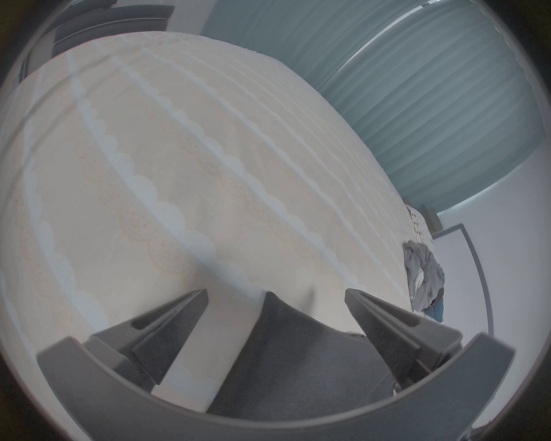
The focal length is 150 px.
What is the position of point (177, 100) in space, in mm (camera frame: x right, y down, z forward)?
(-109, -137, 120)

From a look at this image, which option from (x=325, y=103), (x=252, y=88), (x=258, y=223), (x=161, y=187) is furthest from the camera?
(x=325, y=103)

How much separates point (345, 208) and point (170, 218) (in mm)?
231

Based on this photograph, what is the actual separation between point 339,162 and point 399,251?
1.064ft

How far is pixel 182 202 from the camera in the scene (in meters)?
0.095

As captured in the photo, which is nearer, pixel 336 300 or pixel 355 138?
pixel 336 300

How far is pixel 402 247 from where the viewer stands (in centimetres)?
39.7

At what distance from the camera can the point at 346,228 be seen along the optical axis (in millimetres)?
202

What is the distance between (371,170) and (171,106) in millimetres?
666

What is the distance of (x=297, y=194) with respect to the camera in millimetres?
167

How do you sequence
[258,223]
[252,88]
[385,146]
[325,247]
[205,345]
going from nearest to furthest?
1. [205,345]
2. [258,223]
3. [325,247]
4. [252,88]
5. [385,146]

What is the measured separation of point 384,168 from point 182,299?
1660 millimetres

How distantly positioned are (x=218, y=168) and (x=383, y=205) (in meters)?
0.499

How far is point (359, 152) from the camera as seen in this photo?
51.3 centimetres

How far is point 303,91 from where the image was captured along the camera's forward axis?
1.622 ft

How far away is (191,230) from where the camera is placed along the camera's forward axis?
0.302 ft

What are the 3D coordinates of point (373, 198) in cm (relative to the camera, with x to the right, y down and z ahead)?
(26.8, -6.1, 35.8)

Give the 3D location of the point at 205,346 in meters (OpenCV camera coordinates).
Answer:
(-0.041, 0.075, 0.068)

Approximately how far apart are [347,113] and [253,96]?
49.99 inches

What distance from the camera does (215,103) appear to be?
5.95 inches

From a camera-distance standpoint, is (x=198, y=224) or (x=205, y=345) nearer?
(x=205, y=345)

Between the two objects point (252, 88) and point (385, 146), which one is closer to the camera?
point (252, 88)

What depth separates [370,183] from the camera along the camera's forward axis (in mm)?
415
